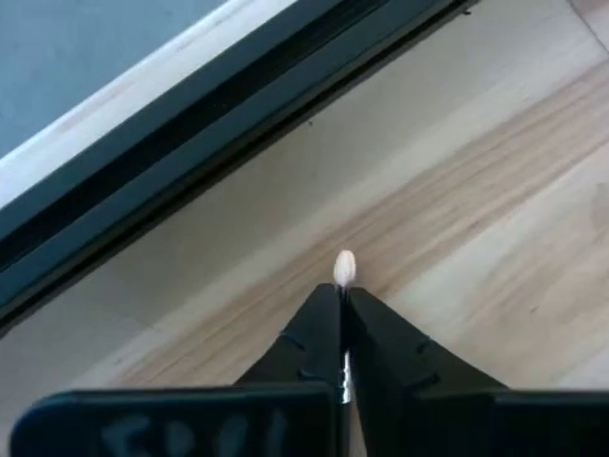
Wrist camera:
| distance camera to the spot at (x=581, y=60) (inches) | 4.2 |
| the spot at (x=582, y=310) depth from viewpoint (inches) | 4.1 |
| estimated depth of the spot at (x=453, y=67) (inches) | 4.3 |
